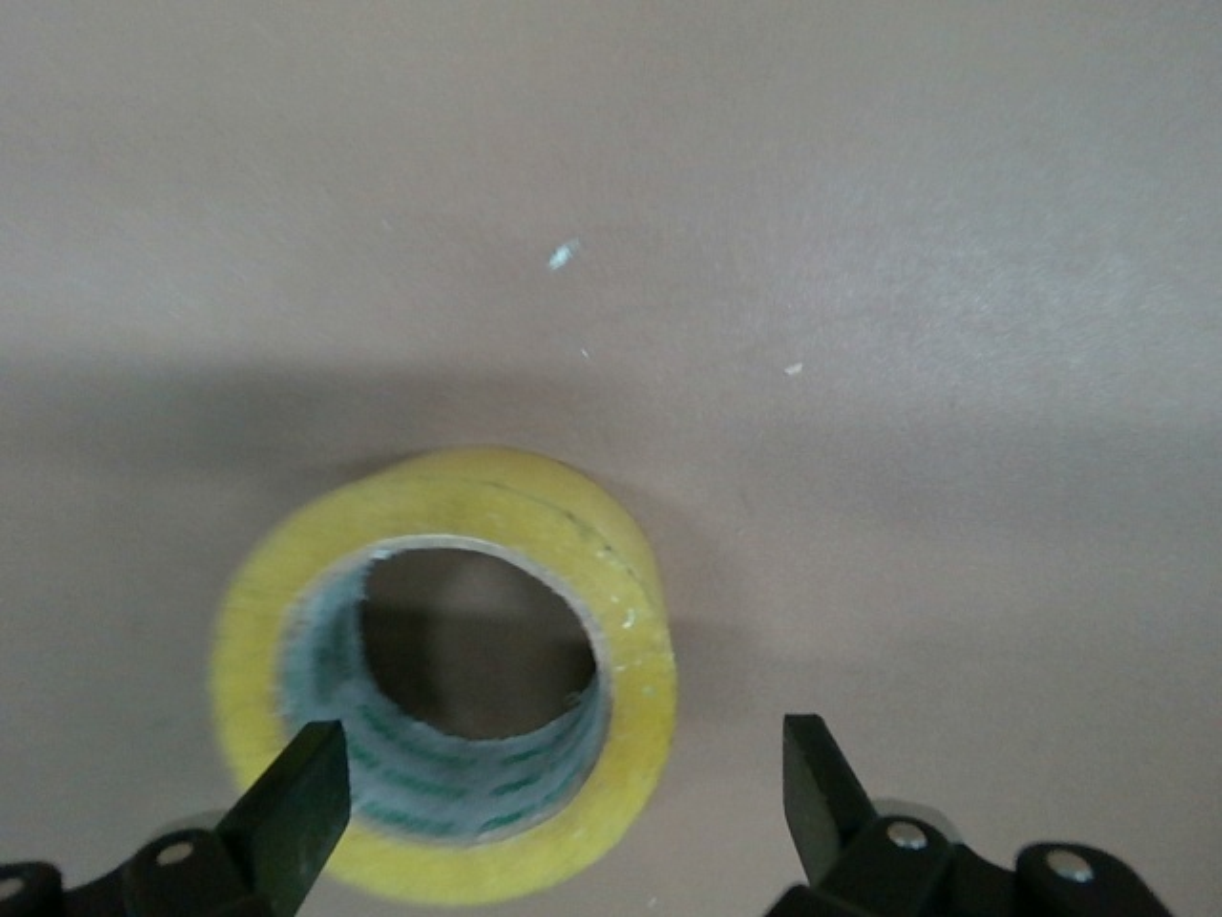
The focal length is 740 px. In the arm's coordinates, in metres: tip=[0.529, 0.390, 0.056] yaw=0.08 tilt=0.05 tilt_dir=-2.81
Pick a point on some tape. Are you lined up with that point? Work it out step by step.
Tape: at (461, 820)
Spot straight below the gripper: (583, 653)
Offset right in the picture ≈ -0.029 m
Offset up in the picture ≈ -0.031 m
Picture right, in the arm's axes = (cos(yaw), sin(yaw)) = (cos(0.08), sin(0.08)) = (0.997, 0.080)
Picture up, in the arm's axes = (-sin(yaw), cos(yaw)) = (-0.080, 0.997)
Move = offset right × picture right + offset up × picture up = -0.029 × (0.997, 0.080) + (-0.031) × (-0.080, 0.997) = (-0.026, -0.033) m
Target = tip + move = (0.529, 0.390) + (-0.026, -0.033) = (0.503, 0.357) m
Distance to move = √((-0.026)² + (-0.033)²) = 0.042 m
Lined up (within 0.02 m)? 0.042 ≥ 0.02, so no
